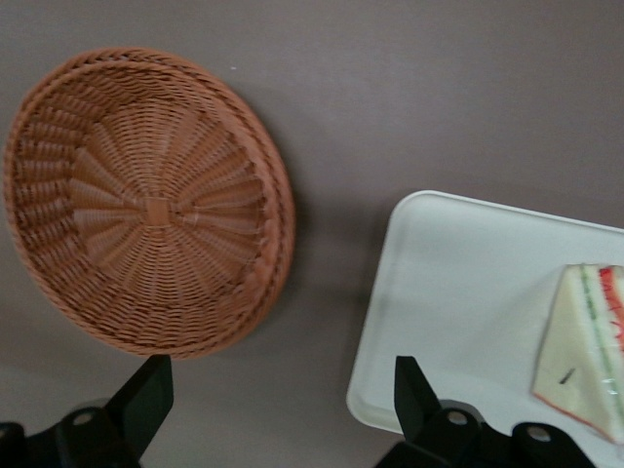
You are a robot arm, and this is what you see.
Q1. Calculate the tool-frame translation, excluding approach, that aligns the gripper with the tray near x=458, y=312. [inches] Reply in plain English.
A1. In the tool frame, pointing the fingers straight at the tray near x=458, y=312 calls for a shift of 6.2 in right and 2.3 in down.

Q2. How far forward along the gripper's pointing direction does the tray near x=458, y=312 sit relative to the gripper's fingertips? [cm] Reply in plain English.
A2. To be level with the tray near x=458, y=312, the gripper must still advance 20.9 cm.

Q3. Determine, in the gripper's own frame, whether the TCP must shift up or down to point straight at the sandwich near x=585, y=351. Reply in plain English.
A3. For pointing at the sandwich near x=585, y=351, the required vertical shift in the tool frame is down.

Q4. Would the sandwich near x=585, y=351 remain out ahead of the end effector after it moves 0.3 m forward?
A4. Nope

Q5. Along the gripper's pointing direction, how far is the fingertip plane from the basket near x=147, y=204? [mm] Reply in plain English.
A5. In the gripper's forward direction, the gap from the tips to the basket near x=147, y=204 measures 238 mm.

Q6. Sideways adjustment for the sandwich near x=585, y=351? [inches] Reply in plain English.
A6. The sideways correction needed to align the end effector with the sandwich near x=585, y=351 is 9.9 in right.

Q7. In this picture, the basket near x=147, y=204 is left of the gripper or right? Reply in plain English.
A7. Relative to my fingers, the basket near x=147, y=204 is on my left.

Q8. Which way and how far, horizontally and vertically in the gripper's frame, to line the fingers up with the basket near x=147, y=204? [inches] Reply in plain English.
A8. To center the basket near x=147, y=204 on the tool axis, the gripper moves 6.3 in left and 2.0 in up.

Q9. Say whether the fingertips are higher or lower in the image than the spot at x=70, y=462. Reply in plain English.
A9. The fingertips are higher in the image.

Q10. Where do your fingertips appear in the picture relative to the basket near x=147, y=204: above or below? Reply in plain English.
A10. The fingertips appear below the basket near x=147, y=204 in the picture.

